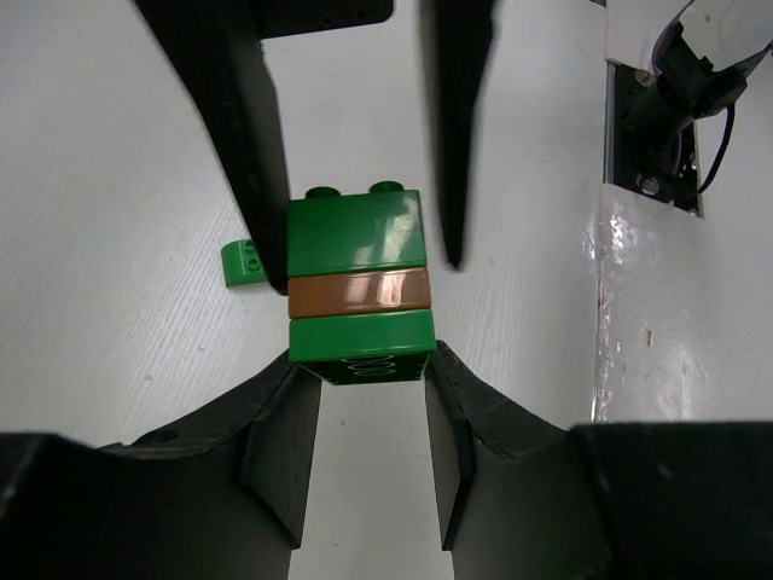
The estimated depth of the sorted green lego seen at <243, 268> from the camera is 15in.
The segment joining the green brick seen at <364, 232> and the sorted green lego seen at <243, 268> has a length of 11in.
